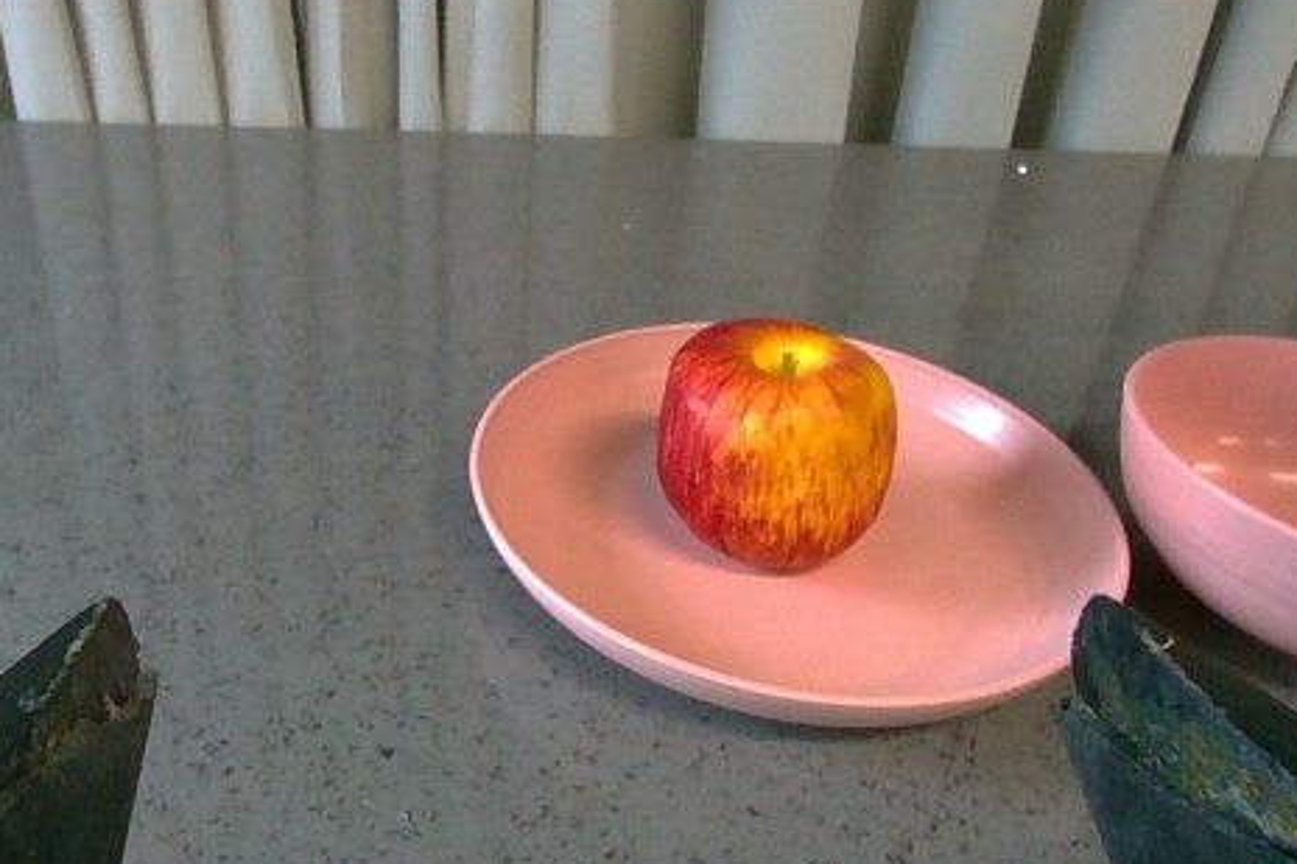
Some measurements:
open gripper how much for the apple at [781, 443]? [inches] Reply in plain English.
A gripper closing on the apple at [781, 443] needs an opening of about 2.6 inches.

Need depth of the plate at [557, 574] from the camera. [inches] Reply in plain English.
Looking through the camera, the plate at [557, 574] is about 12.7 inches away.

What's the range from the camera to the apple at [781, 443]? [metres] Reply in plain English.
In camera coordinates, the apple at [781, 443] has a depth of 0.304 metres.

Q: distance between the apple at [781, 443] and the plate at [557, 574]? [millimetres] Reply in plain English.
The distance from the apple at [781, 443] to the plate at [557, 574] is 74 millimetres.

